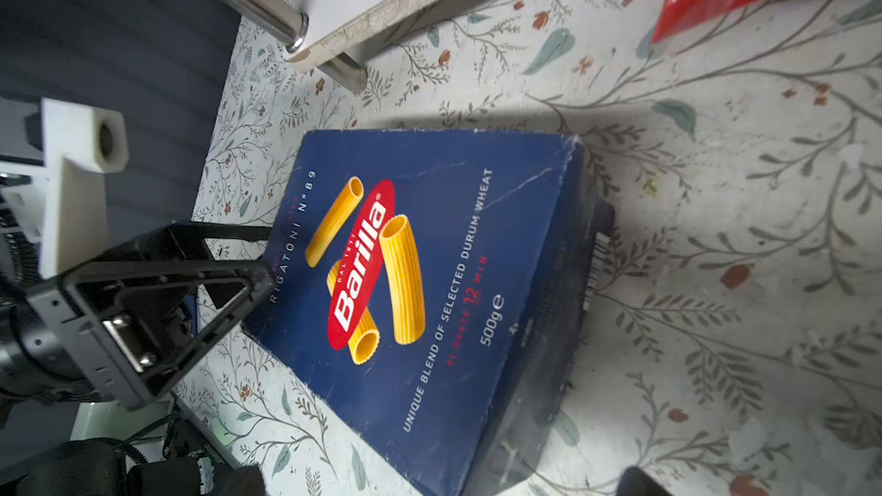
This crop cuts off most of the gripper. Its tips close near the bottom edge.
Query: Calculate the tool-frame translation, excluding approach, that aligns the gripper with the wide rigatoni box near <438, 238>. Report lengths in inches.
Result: Right 0.1 inches / up 1.3 inches.
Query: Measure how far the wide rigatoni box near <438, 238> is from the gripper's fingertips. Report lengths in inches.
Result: 3.7 inches.
